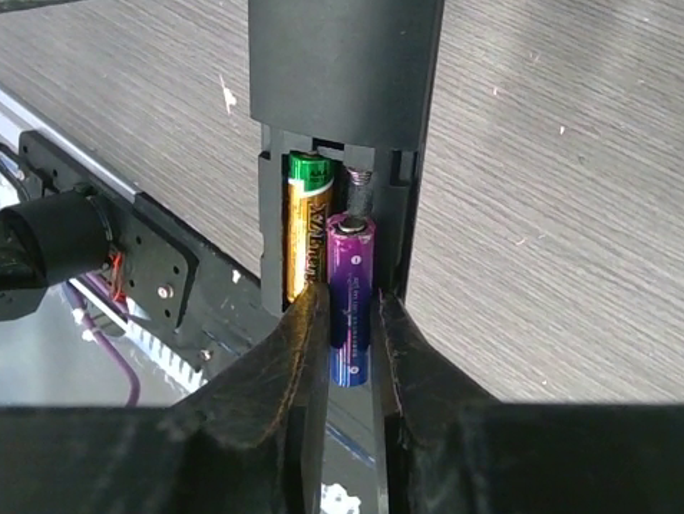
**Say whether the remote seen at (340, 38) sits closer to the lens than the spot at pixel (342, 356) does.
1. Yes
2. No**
1

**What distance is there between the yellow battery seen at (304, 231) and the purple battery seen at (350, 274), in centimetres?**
1.5 centimetres

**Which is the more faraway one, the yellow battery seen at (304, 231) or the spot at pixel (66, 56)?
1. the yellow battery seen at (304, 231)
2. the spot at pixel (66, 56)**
2

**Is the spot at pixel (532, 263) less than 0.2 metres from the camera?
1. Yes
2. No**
2

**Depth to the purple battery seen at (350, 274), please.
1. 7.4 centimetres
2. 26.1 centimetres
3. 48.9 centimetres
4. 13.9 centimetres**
4

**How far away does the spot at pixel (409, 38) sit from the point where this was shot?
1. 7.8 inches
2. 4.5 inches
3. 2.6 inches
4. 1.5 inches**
2

